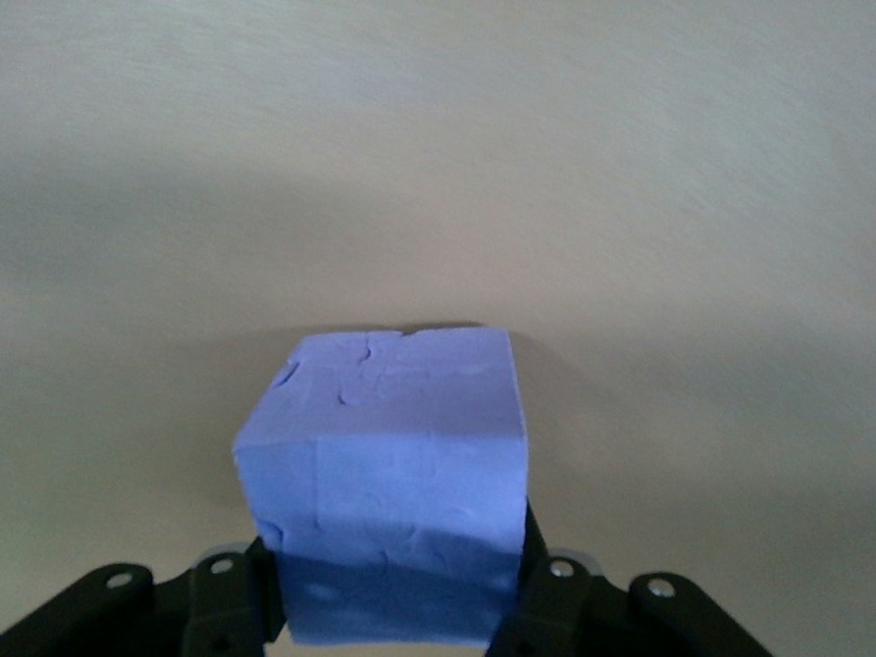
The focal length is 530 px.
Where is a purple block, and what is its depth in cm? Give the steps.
Position in the image: (381, 448)
Endpoints: (244, 485), (524, 485)
Span in pixels = 524 - 244 = 280 px
Real span ~ 5.6 cm
Depth = focal length * real span / span in pixels = 530 * 5.6 / 280 = 10.6 cm
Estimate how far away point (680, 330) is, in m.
0.163
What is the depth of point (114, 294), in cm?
16.9
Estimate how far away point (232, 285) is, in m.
0.166
